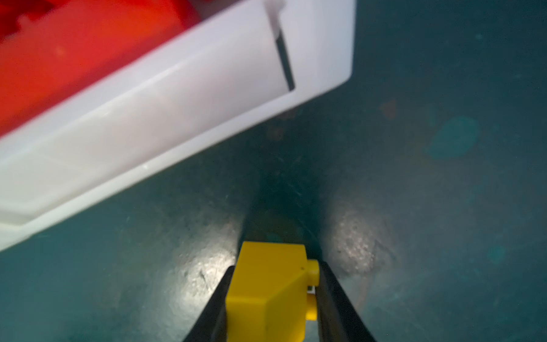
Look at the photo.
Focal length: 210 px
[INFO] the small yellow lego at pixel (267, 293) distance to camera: 7 centimetres
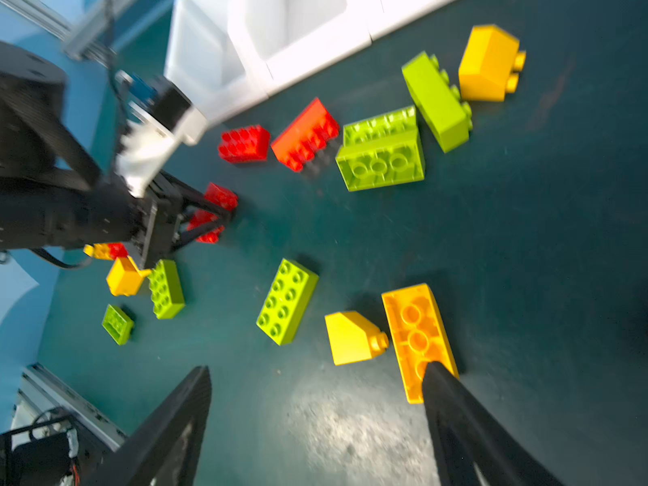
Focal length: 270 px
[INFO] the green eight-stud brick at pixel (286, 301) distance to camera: 24 centimetres
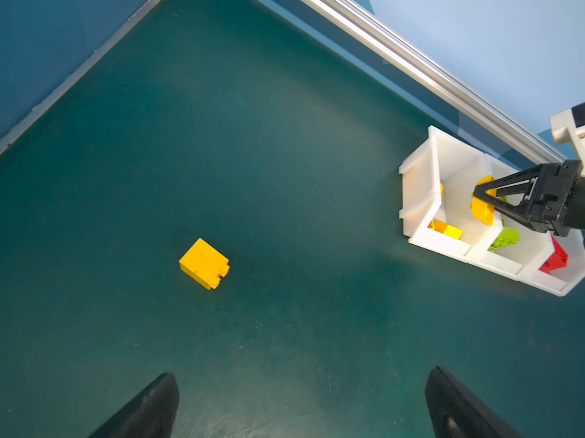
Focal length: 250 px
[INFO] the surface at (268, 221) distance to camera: 33 centimetres
